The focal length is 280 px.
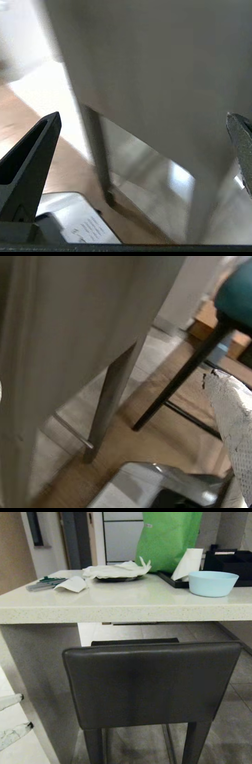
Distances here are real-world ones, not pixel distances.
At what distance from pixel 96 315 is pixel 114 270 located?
50 mm

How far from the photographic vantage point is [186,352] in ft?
5.428

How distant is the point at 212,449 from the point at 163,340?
721 millimetres

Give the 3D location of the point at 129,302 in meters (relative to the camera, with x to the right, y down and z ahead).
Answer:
(0.003, -0.102, 0.362)

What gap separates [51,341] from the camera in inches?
9.71

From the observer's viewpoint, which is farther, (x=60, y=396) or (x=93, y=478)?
(x=93, y=478)

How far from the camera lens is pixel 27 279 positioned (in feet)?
0.584

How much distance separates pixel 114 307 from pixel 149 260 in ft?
0.223

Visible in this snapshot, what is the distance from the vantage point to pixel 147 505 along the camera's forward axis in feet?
2.388

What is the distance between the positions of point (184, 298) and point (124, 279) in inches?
48.15

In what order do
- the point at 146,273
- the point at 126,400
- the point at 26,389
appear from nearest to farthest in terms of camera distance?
the point at 26,389 → the point at 146,273 → the point at 126,400

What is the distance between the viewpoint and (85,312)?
26.9 centimetres

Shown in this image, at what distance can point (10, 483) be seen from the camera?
1.234 ft

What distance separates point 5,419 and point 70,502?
611 millimetres

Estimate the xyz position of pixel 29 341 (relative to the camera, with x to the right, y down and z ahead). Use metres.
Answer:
(-0.079, -0.033, 0.216)

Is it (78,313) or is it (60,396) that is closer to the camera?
(78,313)

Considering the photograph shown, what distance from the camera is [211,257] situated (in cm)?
131.4

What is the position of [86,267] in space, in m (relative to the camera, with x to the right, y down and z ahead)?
(-0.033, -0.093, 0.221)

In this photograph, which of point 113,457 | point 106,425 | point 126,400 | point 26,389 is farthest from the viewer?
point 126,400

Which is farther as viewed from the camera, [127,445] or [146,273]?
[127,445]

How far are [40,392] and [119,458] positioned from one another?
74.3 centimetres

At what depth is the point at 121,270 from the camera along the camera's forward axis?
0.284 m

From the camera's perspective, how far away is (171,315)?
1.527 m
